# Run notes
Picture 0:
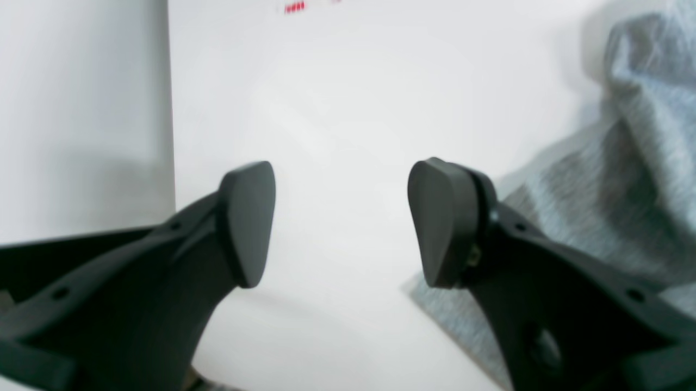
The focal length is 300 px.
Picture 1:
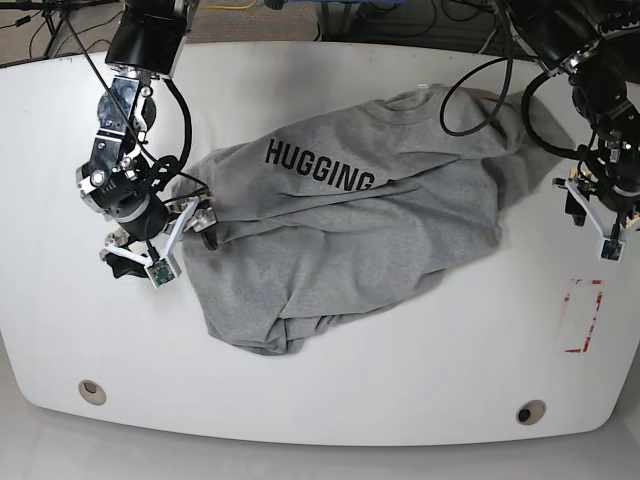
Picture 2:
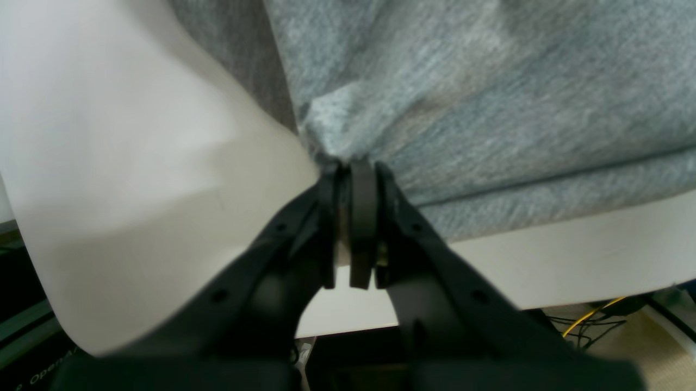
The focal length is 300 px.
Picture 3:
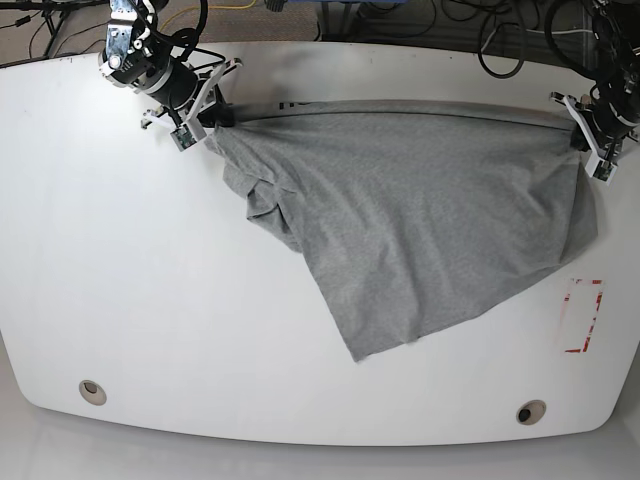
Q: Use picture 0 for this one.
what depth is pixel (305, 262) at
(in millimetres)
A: The depth is 283 mm.
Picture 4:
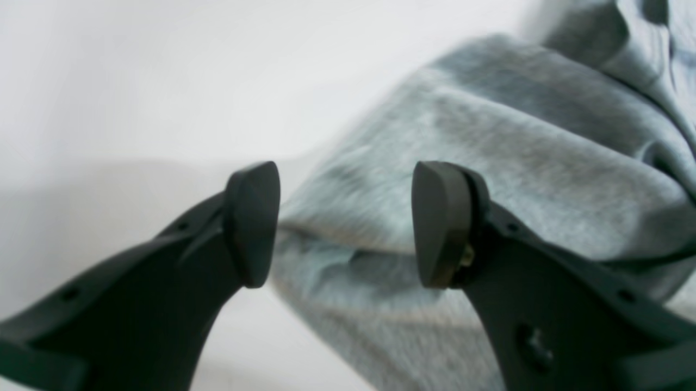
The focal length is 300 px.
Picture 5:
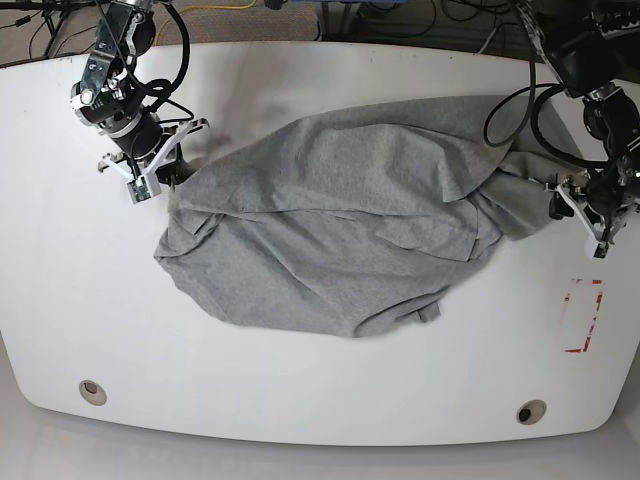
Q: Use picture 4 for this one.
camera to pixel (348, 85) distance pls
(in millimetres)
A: 160 mm.
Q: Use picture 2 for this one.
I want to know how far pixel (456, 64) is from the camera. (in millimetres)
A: It's 134 mm away.
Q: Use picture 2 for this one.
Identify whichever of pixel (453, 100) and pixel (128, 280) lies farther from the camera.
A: Pixel (128, 280) is farther.
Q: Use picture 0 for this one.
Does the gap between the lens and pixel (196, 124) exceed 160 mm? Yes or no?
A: Yes
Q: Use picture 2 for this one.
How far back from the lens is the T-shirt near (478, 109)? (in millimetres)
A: I'd say 136 mm.
